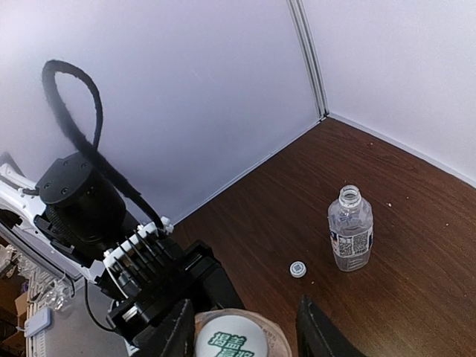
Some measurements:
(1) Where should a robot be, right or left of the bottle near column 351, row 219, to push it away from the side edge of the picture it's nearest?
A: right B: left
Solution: A
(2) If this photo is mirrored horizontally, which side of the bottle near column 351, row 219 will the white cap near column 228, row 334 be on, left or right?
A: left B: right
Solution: B
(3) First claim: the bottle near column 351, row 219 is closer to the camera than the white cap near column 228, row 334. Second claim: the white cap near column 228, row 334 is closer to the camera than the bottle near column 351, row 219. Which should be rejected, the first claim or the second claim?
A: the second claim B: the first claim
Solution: B
